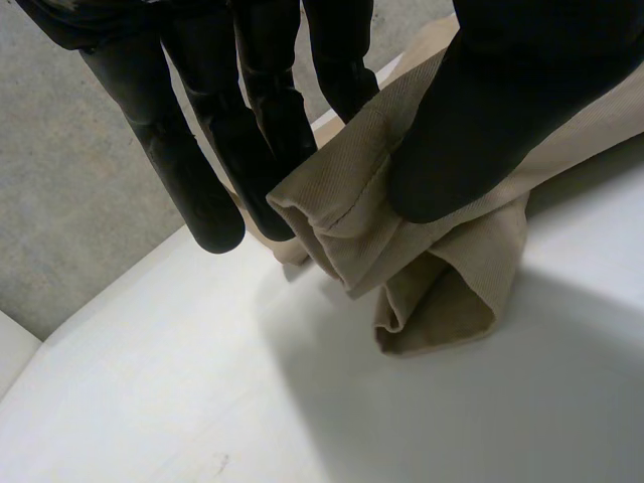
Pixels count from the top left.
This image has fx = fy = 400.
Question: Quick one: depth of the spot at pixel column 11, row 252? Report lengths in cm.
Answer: 59.6 cm

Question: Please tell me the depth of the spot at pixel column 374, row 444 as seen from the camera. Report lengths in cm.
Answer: 11.8 cm

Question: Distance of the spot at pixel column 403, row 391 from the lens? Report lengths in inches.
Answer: 5.0 in

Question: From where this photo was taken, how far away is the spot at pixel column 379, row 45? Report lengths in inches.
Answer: 27.7 in

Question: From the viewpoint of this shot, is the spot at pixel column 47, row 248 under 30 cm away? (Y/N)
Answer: N

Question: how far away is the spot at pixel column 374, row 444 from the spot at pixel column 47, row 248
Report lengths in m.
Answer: 0.665 m

